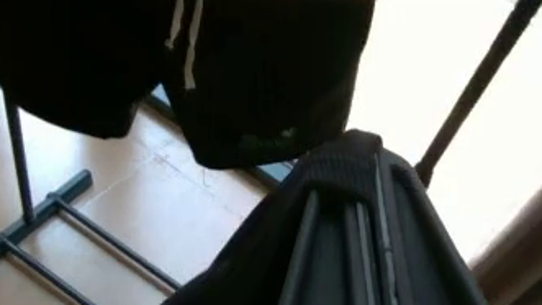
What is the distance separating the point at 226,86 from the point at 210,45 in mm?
73

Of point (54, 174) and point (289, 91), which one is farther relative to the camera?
point (54, 174)

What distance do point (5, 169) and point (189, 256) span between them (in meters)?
0.531

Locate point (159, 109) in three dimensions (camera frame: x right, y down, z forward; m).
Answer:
(-0.338, -0.132, 1.691)

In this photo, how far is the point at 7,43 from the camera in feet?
2.244

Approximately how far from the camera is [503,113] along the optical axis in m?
1.106

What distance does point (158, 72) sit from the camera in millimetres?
740

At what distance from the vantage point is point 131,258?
4.385ft

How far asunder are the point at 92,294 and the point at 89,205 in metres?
0.251

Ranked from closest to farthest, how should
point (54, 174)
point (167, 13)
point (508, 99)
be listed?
point (167, 13), point (508, 99), point (54, 174)

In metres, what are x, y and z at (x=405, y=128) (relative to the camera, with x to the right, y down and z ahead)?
(0.335, -0.060, 1.302)

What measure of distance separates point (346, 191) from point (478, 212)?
128.7cm

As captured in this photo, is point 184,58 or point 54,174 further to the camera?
point 54,174

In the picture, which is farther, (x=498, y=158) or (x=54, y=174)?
(x=54, y=174)

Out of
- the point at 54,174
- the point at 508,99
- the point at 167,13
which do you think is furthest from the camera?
the point at 54,174

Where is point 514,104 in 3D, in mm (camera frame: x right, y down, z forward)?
(513, -103, 1079)

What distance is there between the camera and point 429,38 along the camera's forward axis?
1.136m

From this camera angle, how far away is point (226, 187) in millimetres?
1551

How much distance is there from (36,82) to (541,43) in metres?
0.865

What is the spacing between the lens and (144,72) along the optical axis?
0.750 meters

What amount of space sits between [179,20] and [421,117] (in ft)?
2.554

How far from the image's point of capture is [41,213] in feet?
4.453

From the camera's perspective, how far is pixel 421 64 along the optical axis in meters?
1.179
